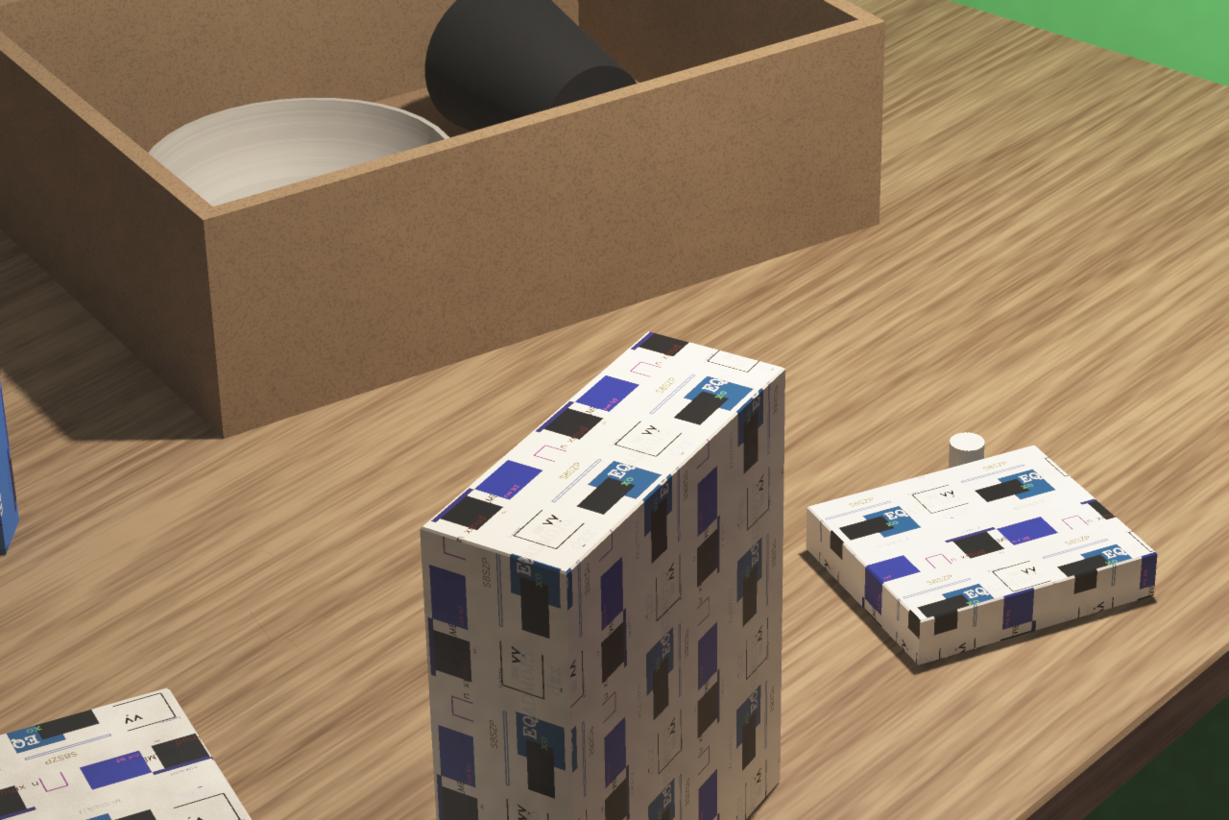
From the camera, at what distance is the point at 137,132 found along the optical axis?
178.6 cm

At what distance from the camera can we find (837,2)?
1.691m

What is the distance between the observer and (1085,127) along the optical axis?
6.002 ft

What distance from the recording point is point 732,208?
1665 mm

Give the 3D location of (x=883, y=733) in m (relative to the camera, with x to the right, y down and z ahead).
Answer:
(0.113, 0.136, 1.330)

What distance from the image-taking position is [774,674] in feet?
4.161

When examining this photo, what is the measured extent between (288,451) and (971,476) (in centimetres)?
33.1

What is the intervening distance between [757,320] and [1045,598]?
1.006 feet

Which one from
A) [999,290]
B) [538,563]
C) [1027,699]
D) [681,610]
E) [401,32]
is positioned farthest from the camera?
[401,32]

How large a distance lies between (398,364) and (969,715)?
15.26 inches

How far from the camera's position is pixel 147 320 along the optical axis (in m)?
1.587

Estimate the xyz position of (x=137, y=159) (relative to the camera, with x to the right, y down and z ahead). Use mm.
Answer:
(-232, -122, 1540)

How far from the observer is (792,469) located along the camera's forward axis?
1.512 meters

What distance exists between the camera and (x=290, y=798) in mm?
1298

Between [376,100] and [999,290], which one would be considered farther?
[376,100]

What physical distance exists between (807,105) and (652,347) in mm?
475

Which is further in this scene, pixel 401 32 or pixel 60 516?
pixel 401 32

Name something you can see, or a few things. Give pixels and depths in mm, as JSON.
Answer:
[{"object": "cup", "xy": [513, 61], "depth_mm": 1739}]
